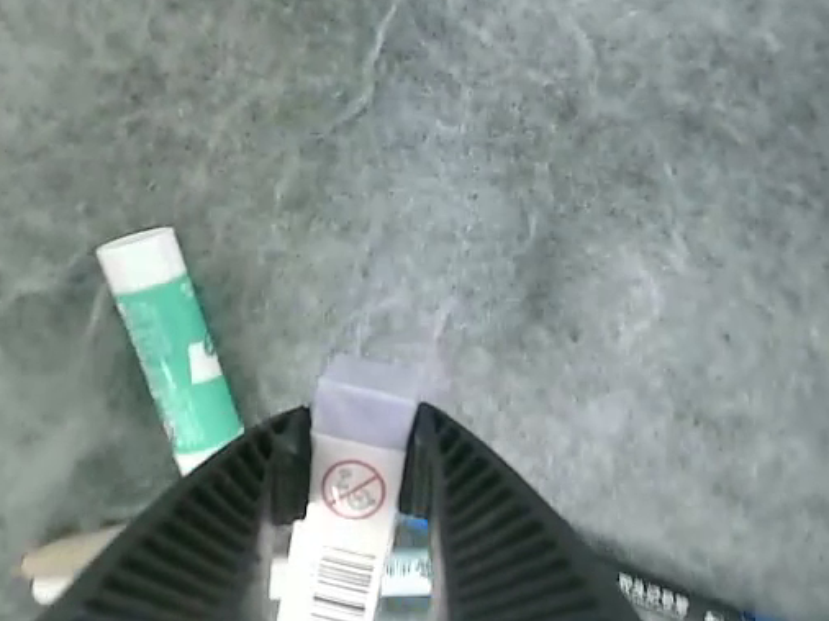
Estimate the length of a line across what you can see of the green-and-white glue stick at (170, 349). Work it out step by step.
True size ≈ 2.0 cm
Edges: (140, 361), (210, 334)
Size in the image = √((210 - 140)² + (361 - 334)²) = 75 px
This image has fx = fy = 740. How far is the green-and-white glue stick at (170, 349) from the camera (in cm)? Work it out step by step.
Distance from the camera = focal length × true size / size in the image = 740 × 2.0 / 75 = 19.7 cm
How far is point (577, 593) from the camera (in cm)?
8.9
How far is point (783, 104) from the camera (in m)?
0.188
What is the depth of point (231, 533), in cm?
10.0
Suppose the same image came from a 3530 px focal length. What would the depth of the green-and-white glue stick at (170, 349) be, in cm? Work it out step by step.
Distance from the camera = focal length × true size / size in the image = 3530 × 2.0 / 75 = 94.1 cm
